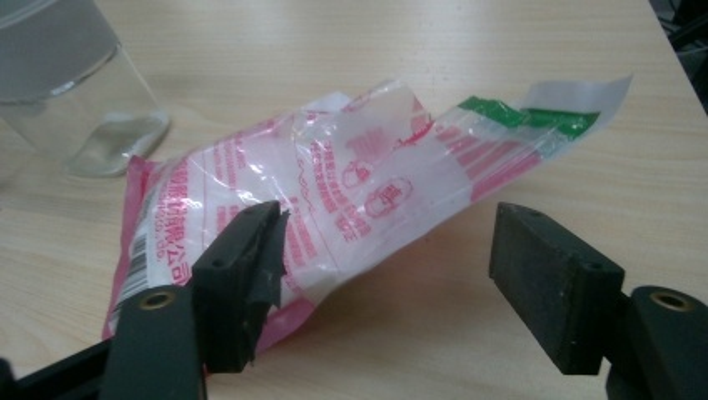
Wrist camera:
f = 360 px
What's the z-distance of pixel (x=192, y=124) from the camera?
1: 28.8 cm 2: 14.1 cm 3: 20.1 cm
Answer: 1: 28.8 cm
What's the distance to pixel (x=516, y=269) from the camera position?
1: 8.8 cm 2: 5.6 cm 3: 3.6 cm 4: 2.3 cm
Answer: 1: 8.8 cm
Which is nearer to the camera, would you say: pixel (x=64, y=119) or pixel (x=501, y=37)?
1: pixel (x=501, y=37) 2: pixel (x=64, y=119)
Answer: 2: pixel (x=64, y=119)
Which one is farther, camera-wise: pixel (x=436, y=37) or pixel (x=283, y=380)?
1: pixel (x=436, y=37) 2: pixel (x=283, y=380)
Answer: 1: pixel (x=436, y=37)
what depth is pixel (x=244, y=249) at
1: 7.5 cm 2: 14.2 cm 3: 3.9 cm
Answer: 1: 7.5 cm
